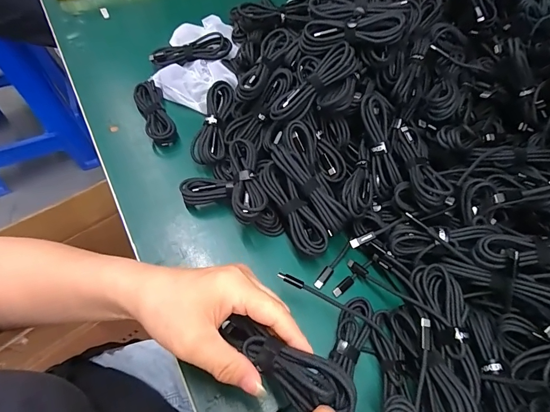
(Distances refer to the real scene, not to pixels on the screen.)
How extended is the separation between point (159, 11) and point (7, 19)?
17.73 inches

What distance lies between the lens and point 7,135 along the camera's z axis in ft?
4.806

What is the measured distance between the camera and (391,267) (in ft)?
1.146

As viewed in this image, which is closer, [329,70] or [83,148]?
[329,70]

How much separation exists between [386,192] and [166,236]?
0.261 m

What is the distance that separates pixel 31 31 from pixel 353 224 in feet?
3.162

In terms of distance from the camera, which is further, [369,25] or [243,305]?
[369,25]

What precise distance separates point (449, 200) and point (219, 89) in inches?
11.98

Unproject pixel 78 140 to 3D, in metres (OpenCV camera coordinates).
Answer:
(-0.692, -0.234, 1.254)

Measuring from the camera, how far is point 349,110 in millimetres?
389

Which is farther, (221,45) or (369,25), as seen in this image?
(221,45)

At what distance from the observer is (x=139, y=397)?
0.402 meters

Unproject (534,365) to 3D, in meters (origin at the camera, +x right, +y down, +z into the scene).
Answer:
(0.216, 0.132, 0.277)

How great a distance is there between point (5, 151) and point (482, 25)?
1.315 m

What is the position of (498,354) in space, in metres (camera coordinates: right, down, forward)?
(0.194, 0.128, 0.291)

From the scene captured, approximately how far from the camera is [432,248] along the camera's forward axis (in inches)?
13.28

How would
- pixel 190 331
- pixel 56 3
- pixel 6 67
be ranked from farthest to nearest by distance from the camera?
pixel 6 67, pixel 56 3, pixel 190 331

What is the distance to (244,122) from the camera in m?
0.429

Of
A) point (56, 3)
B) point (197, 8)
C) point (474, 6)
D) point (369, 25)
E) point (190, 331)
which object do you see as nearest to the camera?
point (190, 331)

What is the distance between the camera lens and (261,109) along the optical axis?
0.416 meters

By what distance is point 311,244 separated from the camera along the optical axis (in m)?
0.356

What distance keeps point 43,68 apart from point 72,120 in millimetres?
187

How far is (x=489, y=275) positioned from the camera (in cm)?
31.5
